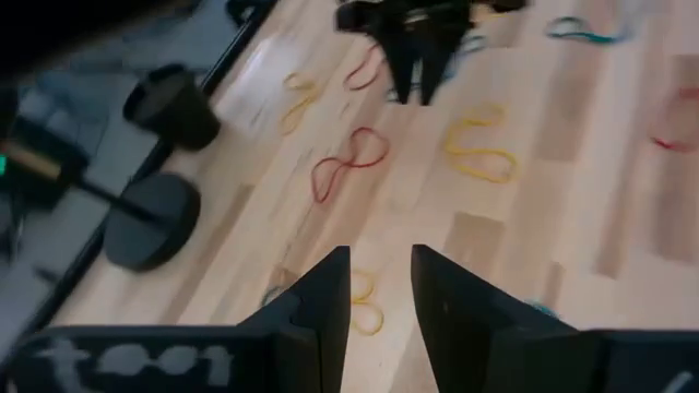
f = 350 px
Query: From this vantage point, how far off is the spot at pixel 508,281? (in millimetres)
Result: It's 299 millimetres away.
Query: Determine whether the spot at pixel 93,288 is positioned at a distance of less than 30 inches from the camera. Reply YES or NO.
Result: YES
